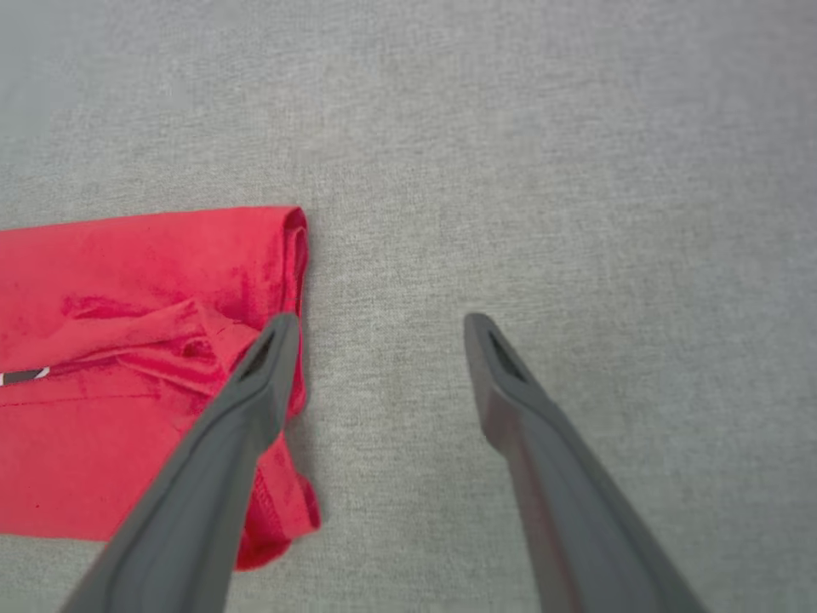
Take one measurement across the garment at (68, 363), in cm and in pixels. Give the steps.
Physical size ≈ 14.4 cm
Edge pixels: (63, 224), (76, 537)
Apparent size = √((76 - 63)² + (537 - 224)²) = 313 px
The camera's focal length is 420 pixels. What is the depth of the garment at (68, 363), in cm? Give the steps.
Distance = focal length · physical size / apparent size = 420 · 14.4 / 313 = 19.3 cm
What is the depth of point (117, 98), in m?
0.245
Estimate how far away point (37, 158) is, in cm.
24.6
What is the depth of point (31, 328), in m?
0.193
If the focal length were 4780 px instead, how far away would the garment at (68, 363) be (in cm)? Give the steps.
Distance = focal length · physical size / apparent size = 4780 · 14.4 / 313 = 219.9 cm
